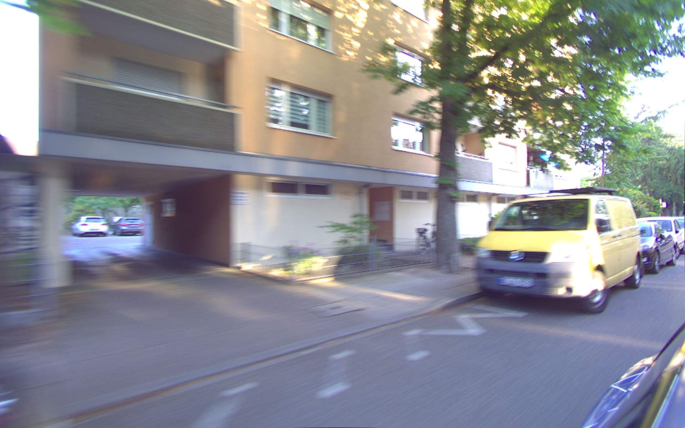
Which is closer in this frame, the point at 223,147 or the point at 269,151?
the point at 223,147

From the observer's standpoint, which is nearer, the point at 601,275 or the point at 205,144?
the point at 601,275

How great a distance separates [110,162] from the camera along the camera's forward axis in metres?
7.86

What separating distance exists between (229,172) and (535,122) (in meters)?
10.3

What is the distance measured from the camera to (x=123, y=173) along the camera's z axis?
9.83 metres

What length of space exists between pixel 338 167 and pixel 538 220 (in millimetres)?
5640

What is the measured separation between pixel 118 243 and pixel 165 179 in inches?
436

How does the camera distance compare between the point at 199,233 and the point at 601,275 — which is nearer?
the point at 601,275

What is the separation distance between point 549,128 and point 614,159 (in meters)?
17.9

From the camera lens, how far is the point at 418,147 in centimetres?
1493

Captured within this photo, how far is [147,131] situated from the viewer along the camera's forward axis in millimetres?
7891

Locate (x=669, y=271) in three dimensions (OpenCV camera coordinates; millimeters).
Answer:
(8826, 1570, 9416)

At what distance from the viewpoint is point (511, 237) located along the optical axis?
614 cm

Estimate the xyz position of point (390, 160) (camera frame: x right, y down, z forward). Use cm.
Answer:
(201, -180, 1345)

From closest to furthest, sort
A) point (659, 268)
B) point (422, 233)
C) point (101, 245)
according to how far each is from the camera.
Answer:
1. point (659, 268)
2. point (422, 233)
3. point (101, 245)

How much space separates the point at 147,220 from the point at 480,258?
16.7 m

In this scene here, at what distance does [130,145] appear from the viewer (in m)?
7.36

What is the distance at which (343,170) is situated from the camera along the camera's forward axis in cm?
1108

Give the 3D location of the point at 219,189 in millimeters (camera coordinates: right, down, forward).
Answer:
(-3464, -570, 10407)

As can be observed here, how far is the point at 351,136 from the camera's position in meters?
12.2

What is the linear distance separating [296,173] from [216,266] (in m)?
3.29

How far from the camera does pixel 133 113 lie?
7.71 m

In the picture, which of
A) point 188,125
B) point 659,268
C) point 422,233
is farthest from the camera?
point 422,233
